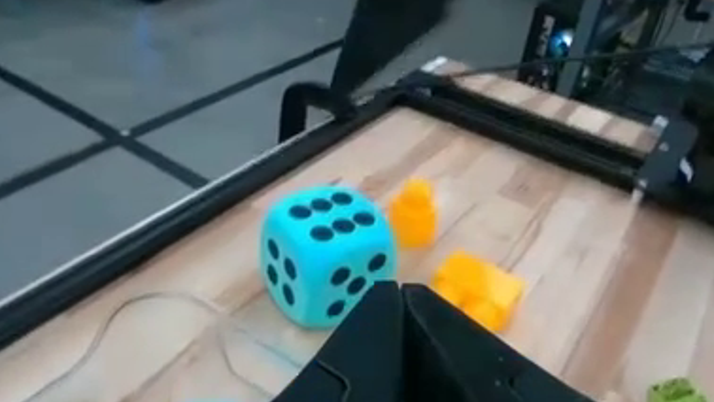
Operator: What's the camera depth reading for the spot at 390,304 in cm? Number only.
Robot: 9.5
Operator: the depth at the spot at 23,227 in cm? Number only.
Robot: 189.4
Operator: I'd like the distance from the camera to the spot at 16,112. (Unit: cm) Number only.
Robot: 245.7
